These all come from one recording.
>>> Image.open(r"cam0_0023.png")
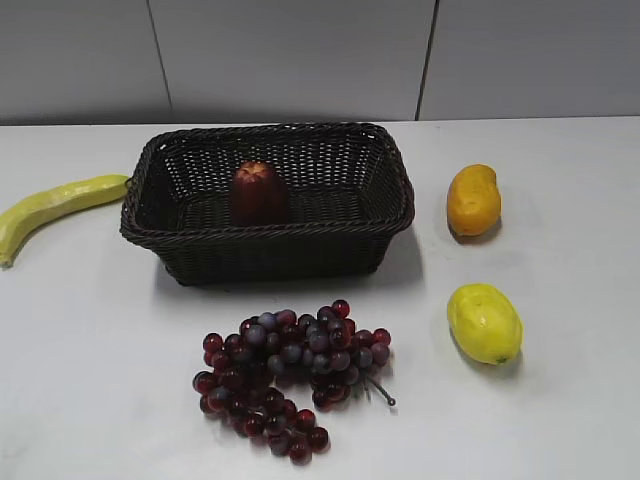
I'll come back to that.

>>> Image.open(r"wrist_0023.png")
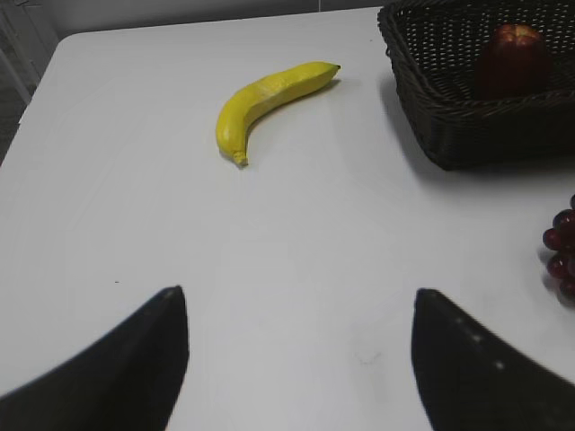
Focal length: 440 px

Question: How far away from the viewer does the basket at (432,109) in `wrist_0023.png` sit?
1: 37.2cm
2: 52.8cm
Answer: 1

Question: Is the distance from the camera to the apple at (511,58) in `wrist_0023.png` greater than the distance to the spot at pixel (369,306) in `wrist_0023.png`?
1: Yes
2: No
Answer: 1

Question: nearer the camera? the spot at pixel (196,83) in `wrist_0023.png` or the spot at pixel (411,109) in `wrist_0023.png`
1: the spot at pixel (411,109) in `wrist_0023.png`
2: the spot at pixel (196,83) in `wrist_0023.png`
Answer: 1

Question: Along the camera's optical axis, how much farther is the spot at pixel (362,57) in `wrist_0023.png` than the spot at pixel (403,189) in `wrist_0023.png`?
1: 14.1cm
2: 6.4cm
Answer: 1

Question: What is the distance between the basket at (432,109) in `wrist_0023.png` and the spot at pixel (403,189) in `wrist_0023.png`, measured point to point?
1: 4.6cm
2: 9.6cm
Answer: 2

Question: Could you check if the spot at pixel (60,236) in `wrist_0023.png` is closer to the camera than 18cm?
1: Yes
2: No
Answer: 2

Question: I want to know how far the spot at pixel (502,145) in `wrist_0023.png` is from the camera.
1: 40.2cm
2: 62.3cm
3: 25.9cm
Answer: 1

